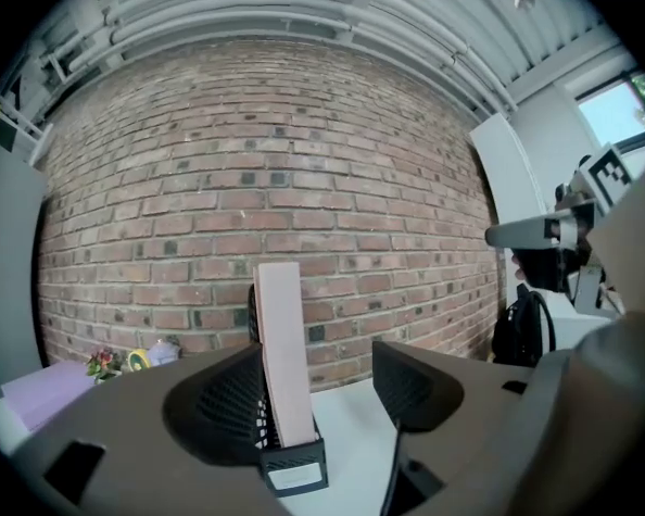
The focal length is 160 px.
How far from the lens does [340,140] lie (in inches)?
19.13

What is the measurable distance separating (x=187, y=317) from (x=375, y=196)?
0.627m

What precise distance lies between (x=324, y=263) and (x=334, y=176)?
0.864 feet

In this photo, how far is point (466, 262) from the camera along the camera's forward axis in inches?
23.62

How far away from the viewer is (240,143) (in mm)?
401

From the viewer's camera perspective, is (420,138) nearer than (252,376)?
No

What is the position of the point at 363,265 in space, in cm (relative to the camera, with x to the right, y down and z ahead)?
(11.5, 2.1, 45.3)

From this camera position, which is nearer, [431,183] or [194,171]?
[194,171]

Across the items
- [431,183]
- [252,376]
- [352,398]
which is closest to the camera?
[252,376]

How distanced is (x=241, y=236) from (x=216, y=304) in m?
0.176

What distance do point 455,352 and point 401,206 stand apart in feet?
2.177

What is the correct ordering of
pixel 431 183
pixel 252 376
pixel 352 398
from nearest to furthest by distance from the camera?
1. pixel 252 376
2. pixel 352 398
3. pixel 431 183

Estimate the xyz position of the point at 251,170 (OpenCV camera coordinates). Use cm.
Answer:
(-19.5, -24.2, 40.2)

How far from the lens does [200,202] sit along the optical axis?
359 mm

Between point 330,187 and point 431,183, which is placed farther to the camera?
point 431,183

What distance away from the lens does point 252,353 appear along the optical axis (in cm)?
7.9

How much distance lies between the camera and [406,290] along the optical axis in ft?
1.595

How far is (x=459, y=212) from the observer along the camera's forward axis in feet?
2.052

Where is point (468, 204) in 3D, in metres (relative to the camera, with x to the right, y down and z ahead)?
(0.758, -0.283, 0.663)

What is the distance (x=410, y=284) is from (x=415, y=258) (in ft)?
0.298

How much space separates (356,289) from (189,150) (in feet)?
2.104

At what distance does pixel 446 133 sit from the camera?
0.721 m

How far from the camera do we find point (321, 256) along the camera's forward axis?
424 millimetres
